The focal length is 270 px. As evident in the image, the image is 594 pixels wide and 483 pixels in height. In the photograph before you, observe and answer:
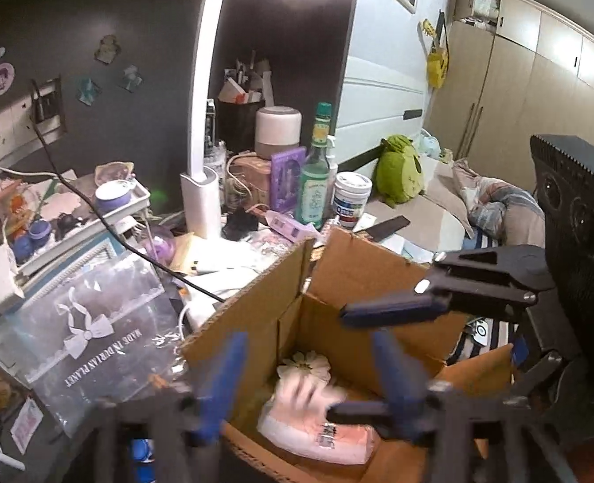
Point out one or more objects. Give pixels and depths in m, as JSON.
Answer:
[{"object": "pink wrapped packet", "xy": [316, 433], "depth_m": 0.217}, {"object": "green bottle", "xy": [316, 176], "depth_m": 0.440}, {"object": "purple box", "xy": [287, 176], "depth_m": 0.513}, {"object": "open cardboard box", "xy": [267, 291], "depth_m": 0.186}, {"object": "green plush", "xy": [398, 169], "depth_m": 0.963}, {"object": "white jar", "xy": [351, 198], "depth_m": 0.511}]

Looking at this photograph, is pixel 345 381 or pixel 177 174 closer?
pixel 345 381

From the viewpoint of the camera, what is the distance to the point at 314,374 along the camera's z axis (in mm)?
264

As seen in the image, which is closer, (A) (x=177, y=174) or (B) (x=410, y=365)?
(B) (x=410, y=365)

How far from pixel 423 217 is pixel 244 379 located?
930 millimetres

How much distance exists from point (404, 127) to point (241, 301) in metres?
1.41

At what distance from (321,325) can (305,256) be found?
8.5 cm

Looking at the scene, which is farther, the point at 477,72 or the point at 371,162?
the point at 477,72

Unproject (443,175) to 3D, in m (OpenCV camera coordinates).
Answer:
(0.888, -0.421, 1.462)

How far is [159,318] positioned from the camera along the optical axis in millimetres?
294

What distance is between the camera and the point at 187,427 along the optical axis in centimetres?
6.2

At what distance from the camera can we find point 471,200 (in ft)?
4.04

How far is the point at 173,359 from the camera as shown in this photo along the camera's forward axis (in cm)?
28.1

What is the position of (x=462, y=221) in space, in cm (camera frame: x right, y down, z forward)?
(76.5, -10.6, 109.5)

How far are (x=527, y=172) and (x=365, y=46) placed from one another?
80.84 inches

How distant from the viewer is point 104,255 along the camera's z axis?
27.1cm

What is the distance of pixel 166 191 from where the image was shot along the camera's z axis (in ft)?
1.63

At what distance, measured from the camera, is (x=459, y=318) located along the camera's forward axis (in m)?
0.19
